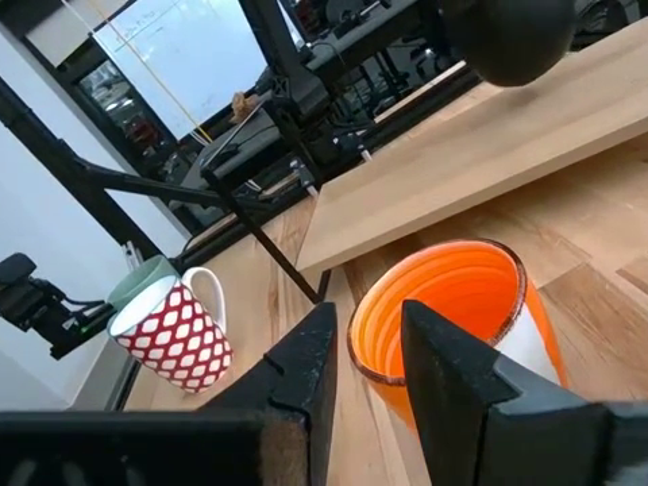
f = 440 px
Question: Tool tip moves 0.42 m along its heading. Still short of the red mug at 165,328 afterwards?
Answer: No.

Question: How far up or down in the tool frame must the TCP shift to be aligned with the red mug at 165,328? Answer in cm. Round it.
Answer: Down: 16 cm.

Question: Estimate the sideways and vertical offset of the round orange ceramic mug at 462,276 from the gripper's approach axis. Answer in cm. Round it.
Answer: Right: 6 cm and down: 4 cm.

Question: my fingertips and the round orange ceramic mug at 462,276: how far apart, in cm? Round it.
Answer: Around 14 cm.

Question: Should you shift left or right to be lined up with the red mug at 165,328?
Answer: Left.

